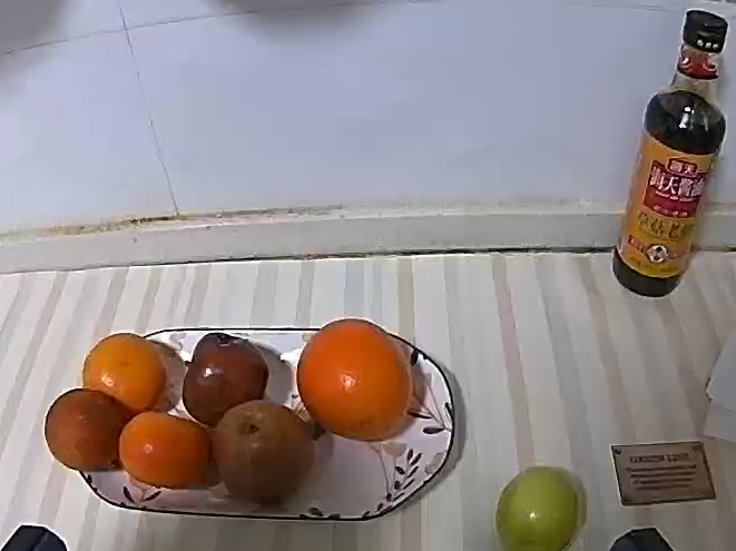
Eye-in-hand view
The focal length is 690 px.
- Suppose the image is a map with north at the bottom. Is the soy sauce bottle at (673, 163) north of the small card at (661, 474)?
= no
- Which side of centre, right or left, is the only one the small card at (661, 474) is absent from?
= left
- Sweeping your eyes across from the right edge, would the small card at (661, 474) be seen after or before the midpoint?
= before
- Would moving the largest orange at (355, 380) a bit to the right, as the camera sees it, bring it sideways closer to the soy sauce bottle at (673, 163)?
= yes
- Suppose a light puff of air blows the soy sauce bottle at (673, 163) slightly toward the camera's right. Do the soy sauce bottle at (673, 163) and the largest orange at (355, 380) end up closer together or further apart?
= further apart
